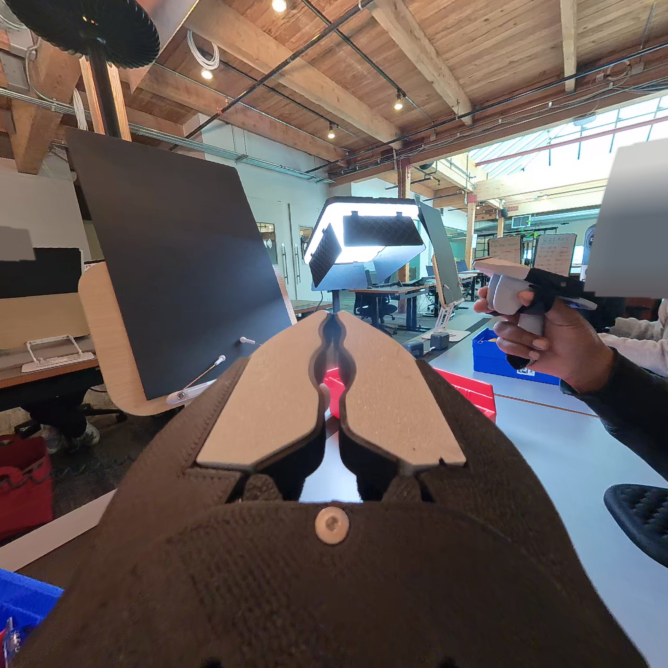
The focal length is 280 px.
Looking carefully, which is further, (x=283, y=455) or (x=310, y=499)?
(x=310, y=499)

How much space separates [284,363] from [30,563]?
51.2cm

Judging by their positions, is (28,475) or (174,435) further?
(28,475)

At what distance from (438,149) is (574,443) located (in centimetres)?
575.2

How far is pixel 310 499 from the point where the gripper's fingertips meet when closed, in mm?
377

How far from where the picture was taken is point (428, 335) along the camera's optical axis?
132.0 centimetres

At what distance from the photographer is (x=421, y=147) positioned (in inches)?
194.98

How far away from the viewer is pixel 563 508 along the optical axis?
1.253 ft

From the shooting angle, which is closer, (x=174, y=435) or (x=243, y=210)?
(x=174, y=435)

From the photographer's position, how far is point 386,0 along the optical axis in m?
2.40

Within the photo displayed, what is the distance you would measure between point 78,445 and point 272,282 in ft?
6.73

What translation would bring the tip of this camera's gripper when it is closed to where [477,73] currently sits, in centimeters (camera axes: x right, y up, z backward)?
(186.6, 337.2, -350.0)

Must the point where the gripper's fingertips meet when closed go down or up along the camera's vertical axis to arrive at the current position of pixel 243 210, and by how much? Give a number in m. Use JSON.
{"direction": "up", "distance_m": 0.257}

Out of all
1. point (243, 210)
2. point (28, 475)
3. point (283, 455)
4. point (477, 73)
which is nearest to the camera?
point (283, 455)

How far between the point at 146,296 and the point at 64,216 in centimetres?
649.5

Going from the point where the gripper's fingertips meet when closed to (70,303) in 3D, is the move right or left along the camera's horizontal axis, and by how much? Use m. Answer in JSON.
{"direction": "left", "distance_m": 1.195}

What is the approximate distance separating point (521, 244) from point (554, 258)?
258 millimetres

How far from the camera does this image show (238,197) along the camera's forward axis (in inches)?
24.03

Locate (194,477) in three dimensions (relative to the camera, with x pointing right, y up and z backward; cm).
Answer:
(-3.0, -3.1, -6.1)

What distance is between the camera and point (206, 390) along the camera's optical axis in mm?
83

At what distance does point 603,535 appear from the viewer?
0.34m

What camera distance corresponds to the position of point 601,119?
4177 millimetres

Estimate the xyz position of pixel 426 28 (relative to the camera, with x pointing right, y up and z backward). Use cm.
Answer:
(96.6, 318.7, -291.9)

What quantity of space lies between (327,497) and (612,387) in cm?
39.0

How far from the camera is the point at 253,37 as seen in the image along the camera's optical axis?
2805mm

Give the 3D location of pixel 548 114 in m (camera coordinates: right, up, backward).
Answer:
(3.047, 3.121, -3.981)

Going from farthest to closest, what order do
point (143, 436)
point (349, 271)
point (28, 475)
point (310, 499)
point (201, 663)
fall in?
point (143, 436) > point (28, 475) > point (349, 271) > point (310, 499) > point (201, 663)
